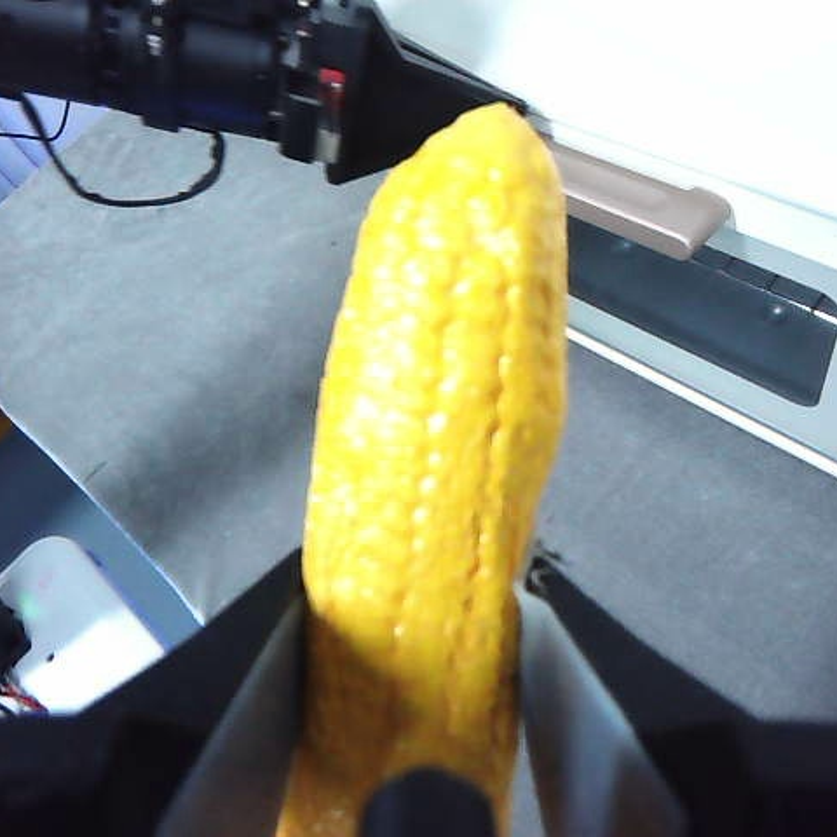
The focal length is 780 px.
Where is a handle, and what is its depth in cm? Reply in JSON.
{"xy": [637, 201], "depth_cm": 29.8}
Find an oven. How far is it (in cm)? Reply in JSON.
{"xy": [820, 349], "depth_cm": 32.7}
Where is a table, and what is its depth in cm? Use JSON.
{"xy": [192, 297], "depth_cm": 61.5}
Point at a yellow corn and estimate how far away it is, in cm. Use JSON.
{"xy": [436, 436], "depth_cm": 10.0}
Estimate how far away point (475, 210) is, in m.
0.101
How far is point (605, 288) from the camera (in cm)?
41.7
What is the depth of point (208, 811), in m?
0.078
